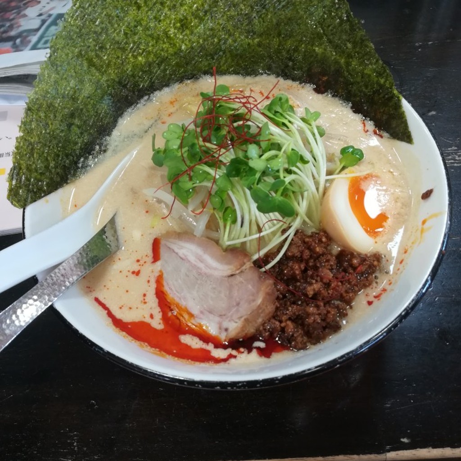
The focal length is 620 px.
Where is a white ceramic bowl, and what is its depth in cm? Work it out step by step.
Pixel: (295, 362)
Edge pixels: (95, 345), (440, 255)
Span in pixels = √((440 − 95)² + (345 − 255)²) = 357 px
True span ≈ 16.9 cm
Distance = focal length × true span ÷ span in pixels = 620 × 16.9 ÷ 357 = 29.4 cm
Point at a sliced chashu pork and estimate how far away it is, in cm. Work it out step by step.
Pixel: (216, 286)
Edge pixels: (160, 242), (264, 321)
Span in pixels = √((264 − 160)² + (321 − 242)²) = 131 px
True span ≈ 6.6 cm
Distance = focal length × true span ÷ span in pixels = 620 × 6.6 ÷ 131 = 31.2 cm
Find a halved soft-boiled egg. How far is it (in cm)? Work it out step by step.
Pixel: (356, 211)
Edge pixels: (350, 248), (362, 175)
Span in pixels = √((362 − 350)² + (248 − 175)²) = 74 px
True span ≈ 3.9 cm
Distance = focal length × true span ÷ span in pixels = 620 × 3.9 ÷ 74 = 32.7 cm
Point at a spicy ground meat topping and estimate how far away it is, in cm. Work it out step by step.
Pixel: (315, 289)
Edge pixels: (277, 340), (344, 250)
Span in pixels = √((344 − 277)² + (340 − 250)²) = 112 px
True span ≈ 5.6 cm
Distance = focal length × true span ÷ span in pixels = 620 × 5.6 ÷ 112 = 31.0 cm
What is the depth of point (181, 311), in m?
0.32
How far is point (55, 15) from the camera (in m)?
0.45
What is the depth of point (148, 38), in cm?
37.7
